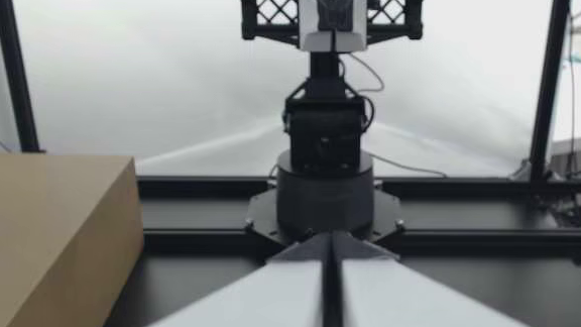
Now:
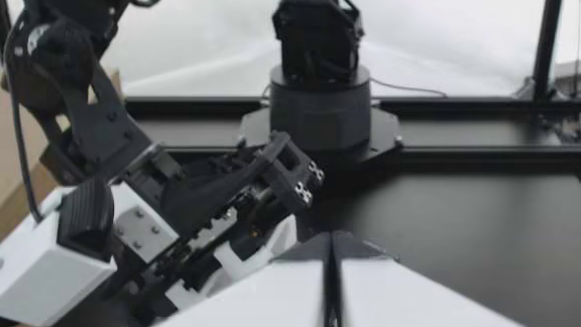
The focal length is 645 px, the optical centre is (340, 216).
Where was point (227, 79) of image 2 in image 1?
[234, 156]
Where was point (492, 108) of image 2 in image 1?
[491, 189]
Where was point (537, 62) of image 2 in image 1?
[533, 143]
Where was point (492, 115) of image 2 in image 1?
[491, 196]
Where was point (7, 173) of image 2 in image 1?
[27, 269]
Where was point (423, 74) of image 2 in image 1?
[424, 153]
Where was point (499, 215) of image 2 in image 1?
[499, 301]
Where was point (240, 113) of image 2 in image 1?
[248, 193]
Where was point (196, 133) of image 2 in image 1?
[204, 213]
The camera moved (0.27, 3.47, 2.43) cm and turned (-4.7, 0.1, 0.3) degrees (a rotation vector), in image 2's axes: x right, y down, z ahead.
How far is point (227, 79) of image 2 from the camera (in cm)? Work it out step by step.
Same point in image 1: (234, 156)
Lens distortion: small
Corrected for the turn = (234, 156) rotated by (4.7, -0.1, -0.3) degrees = (231, 103)
Disparity in y = 103 − 79 = 24 px
Pixels from centre = 103 − 216 = -113 px
Depth = (focal length × move down − pixels from centre × move ahead) ÷ disparity = (645 × 3.47 − (-113) × 2.43) ÷ 24 = (2238.15 − (-274.59)) ÷ 24 = 2512.74 ÷ 24 = 104.7 cm
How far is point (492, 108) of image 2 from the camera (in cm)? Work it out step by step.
Same point in image 1: (491, 189)
Lens distortion: small
Corrected for the turn = (491, 189) rotated by (4.7, -0.1, -0.3) degrees = (491, 135)
Disparity in y = 135 − 108 = 27 px
Pixels from centre = 135 − 216 = -81 px
Depth = (focal length × move down − pixels from centre × move ahead) ÷ disparity = (645 × 3.47 − (-81) × 2.43) ÷ 27 = (2238.15 − (-196.83)) ÷ 27 = 2434.98 ÷ 27 = 90.2 cm
